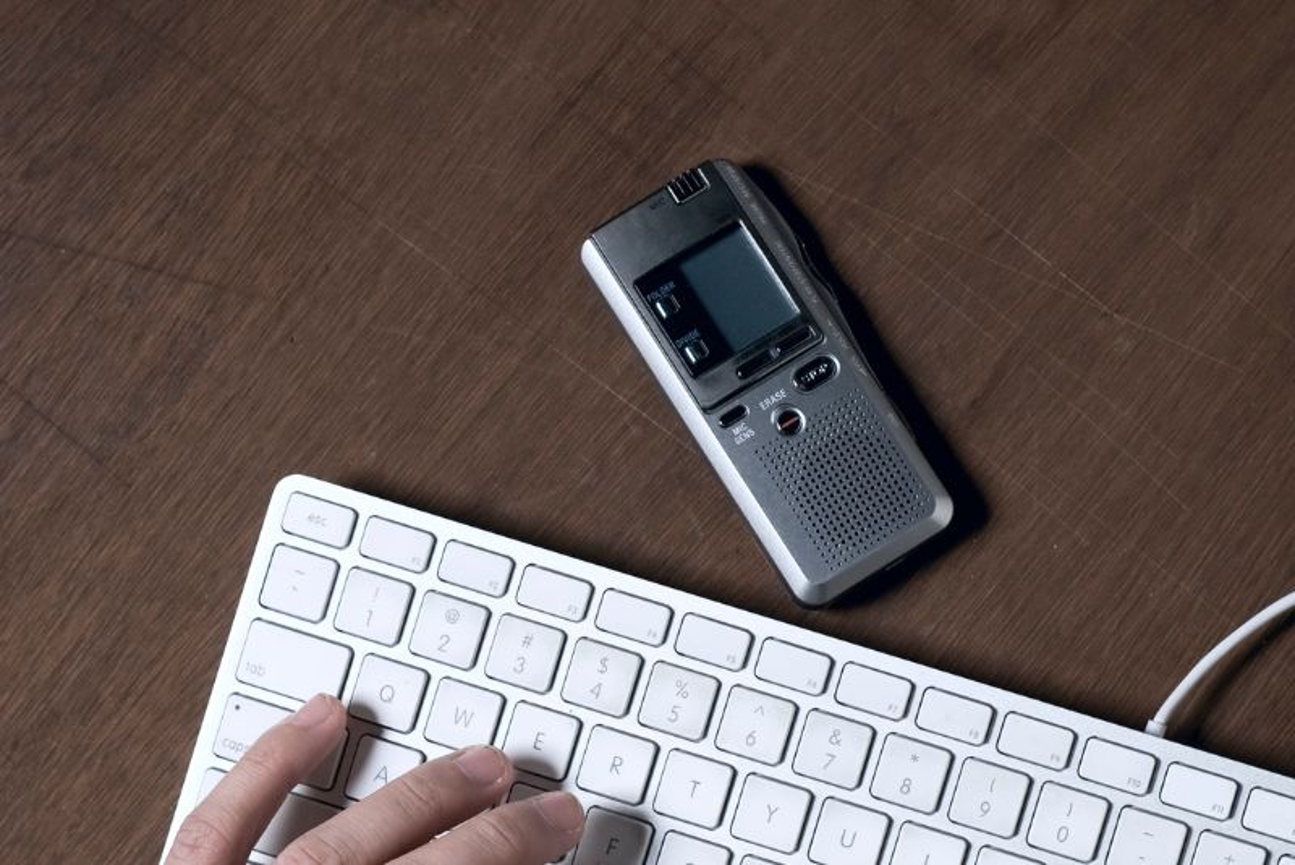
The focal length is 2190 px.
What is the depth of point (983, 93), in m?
0.547
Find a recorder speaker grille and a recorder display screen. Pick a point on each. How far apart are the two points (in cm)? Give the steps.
Recorder speaker grille: at (847, 481), depth ≈ 53.0 cm
Recorder display screen: at (717, 298), depth ≈ 53.5 cm
Offset in the image plane ≈ 5.4 cm
Depth offset = 53.5 - 53.0 = 0.5 cm
Straight-line distance = √(offset in the image plane² + depth offset²) = √(5.4² + 0.5²) = 5.4 cm
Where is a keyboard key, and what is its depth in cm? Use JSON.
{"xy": [251, 729], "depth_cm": 51.5}
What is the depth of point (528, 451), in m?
0.542
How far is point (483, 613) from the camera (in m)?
0.516
